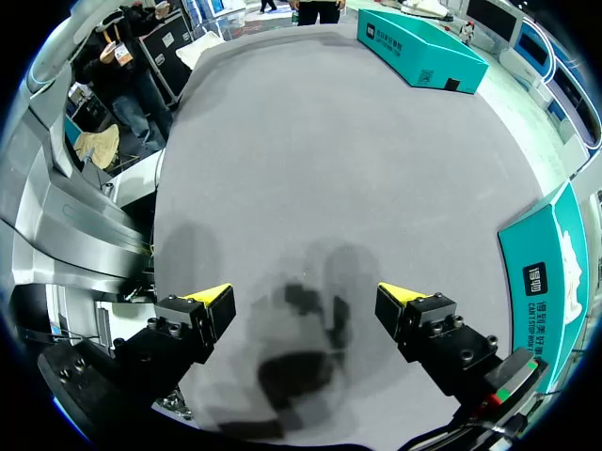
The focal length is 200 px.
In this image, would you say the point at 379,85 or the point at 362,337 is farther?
the point at 379,85

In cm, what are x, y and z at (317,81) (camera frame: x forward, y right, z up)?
(39.5, 2.9, 32.1)

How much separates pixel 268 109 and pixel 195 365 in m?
0.488

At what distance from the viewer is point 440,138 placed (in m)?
0.317

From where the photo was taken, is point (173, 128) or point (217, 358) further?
point (173, 128)

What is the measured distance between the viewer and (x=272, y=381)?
0.199 metres

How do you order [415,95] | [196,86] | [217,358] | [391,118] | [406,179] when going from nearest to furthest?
[217,358], [406,179], [391,118], [415,95], [196,86]

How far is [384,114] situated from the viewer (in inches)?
13.55

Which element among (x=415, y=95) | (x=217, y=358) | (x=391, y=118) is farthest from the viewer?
(x=415, y=95)

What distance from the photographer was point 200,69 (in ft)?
1.624

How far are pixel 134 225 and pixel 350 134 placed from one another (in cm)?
72.0

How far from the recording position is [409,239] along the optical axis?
10.09 inches

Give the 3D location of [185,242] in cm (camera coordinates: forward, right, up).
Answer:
(27.8, -19.2, -4.3)

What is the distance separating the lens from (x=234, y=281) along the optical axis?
0.832ft

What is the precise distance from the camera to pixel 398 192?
283mm

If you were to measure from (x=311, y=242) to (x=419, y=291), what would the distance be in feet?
0.551

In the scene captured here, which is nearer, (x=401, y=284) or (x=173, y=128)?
(x=401, y=284)

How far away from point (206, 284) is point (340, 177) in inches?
10.17

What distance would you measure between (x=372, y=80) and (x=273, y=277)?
1.601ft

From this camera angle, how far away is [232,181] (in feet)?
1.014

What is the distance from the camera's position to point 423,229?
25.9 centimetres

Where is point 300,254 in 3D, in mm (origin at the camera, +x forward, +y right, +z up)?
(262, -6, -50)

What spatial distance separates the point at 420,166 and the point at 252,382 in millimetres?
430
